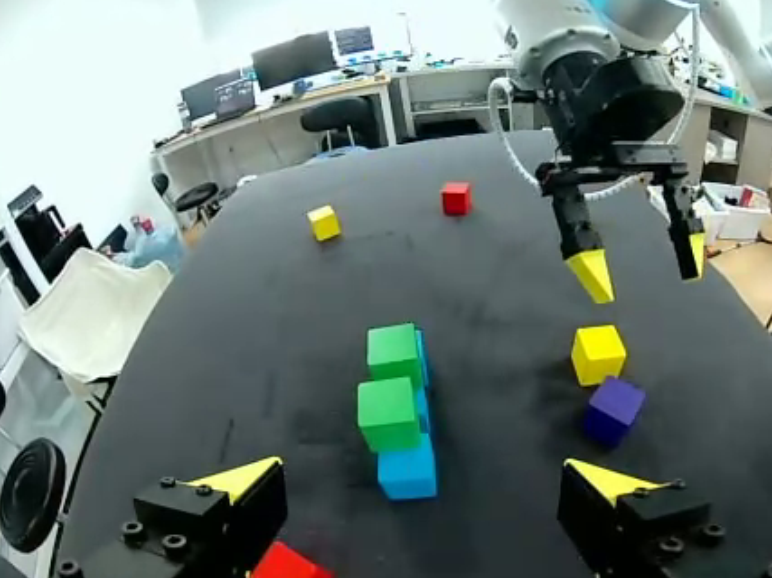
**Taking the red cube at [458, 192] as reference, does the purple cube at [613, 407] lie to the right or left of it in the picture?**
right

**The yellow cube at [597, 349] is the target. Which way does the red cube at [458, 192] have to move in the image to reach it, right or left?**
right

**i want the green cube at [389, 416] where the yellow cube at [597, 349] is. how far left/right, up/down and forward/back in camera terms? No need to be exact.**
right 140 millimeters, up 31 millimeters, forward 49 millimeters

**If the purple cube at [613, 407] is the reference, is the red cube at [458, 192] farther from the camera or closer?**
farther

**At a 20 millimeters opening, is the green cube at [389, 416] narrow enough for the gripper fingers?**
no

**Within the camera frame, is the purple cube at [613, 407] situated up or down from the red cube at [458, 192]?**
down

